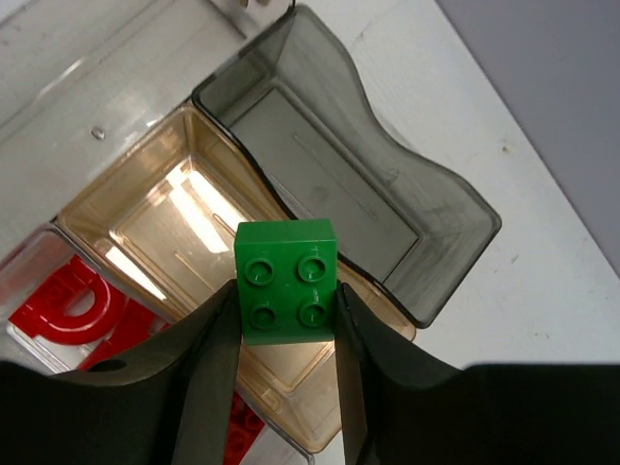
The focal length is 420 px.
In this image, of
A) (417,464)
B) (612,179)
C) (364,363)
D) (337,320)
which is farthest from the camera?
(612,179)

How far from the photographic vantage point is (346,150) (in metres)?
0.276

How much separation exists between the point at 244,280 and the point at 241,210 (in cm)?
12.9

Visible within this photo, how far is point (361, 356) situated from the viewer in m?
0.083

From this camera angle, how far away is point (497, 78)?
0.303 meters

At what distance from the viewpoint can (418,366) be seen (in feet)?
0.247

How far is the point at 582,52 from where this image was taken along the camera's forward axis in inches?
9.76

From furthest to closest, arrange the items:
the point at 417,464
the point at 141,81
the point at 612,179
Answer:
1. the point at 612,179
2. the point at 141,81
3. the point at 417,464

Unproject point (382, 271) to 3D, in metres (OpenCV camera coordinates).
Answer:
(0.048, 0.026, 0.274)

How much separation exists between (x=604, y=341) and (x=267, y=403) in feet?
0.912

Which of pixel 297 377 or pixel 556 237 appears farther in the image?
pixel 556 237

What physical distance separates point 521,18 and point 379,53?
90 mm

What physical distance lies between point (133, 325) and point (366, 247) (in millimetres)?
148

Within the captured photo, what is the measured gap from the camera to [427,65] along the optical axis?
0.977 feet

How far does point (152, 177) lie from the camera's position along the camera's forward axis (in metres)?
0.237

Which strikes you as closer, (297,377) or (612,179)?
(297,377)

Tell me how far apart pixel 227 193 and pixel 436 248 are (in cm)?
13.5

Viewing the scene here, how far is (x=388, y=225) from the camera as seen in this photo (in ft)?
0.916

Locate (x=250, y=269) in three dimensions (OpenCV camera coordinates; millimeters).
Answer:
(-19, 12, 132)

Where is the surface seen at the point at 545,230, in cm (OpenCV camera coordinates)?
(17.7, -0.1, 31.2)

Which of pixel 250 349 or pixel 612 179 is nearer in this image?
pixel 250 349

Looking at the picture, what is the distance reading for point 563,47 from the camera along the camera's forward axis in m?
0.254

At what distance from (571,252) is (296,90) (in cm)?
23.9
